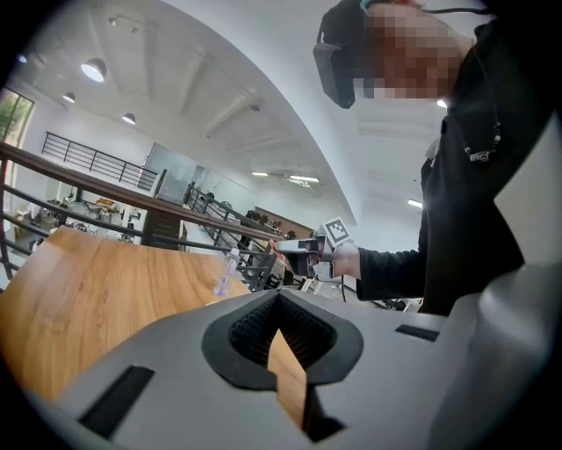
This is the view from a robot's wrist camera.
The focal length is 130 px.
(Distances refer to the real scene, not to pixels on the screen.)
measured distance the spot at pixel (171, 197) to the spot at pixel (226, 156) = 2.9 m
the spot at pixel (225, 190) or the spot at pixel (362, 112) nearer camera = the spot at pixel (362, 112)
depth to the spot at pixel (171, 197) = 4.7 m
foreground pick, the spot at pixel (327, 127) vs the spot at pixel (294, 234) = the spot at pixel (327, 127)
the spot at pixel (332, 170) camera depth = 1.4 m
the spot at pixel (226, 156) z distance from camera = 5.1 m
